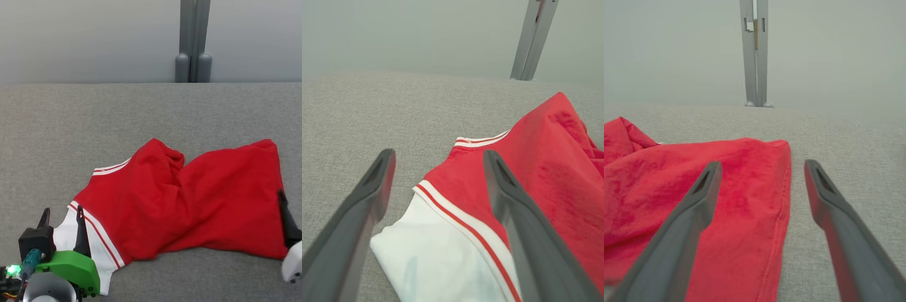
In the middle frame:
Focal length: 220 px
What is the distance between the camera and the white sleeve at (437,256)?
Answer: 17.8cm
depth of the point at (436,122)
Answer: 30.5cm
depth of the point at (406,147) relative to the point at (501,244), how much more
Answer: 8.5cm
